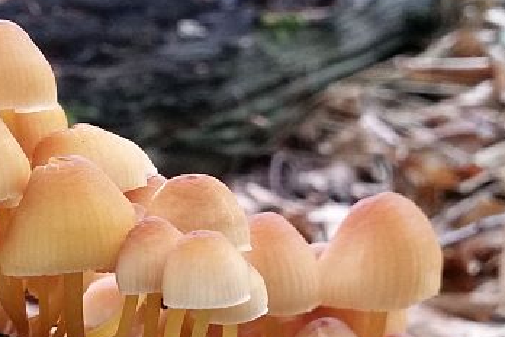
To grasp the bell-shaped cap seen at (x=66, y=221), the gripper must open about 2 centimetres.
